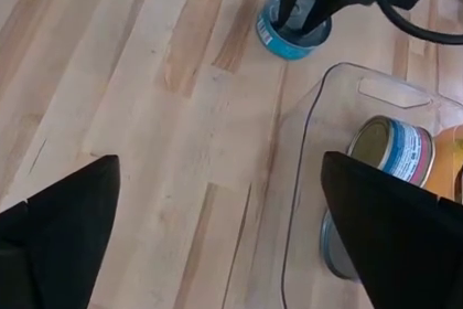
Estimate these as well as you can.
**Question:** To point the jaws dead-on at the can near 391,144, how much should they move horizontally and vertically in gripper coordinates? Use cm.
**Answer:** 17.3 cm right, 8.8 cm down

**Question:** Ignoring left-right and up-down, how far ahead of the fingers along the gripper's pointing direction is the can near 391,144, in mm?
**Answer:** 207 mm

